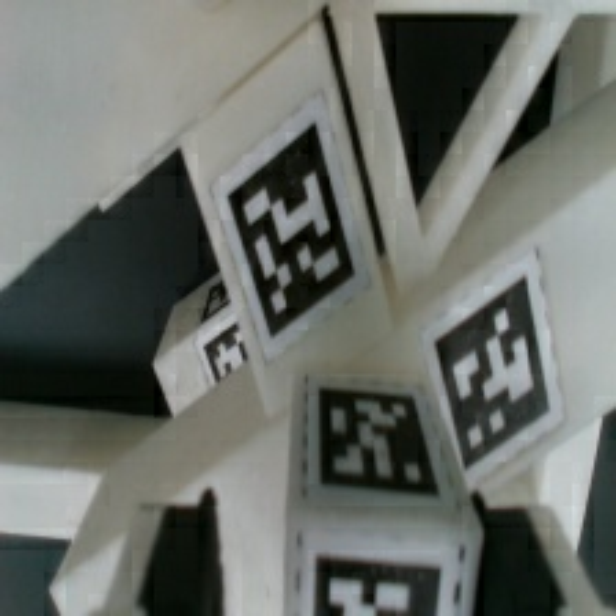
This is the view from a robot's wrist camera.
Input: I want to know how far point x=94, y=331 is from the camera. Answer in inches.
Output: 8.0in
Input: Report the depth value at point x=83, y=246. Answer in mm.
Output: 198mm
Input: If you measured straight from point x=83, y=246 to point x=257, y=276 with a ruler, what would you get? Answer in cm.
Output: 13.8cm
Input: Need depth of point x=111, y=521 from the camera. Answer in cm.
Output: 11.0cm
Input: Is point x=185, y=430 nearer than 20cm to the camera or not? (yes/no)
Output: yes
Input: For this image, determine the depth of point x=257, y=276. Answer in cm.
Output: 9.5cm
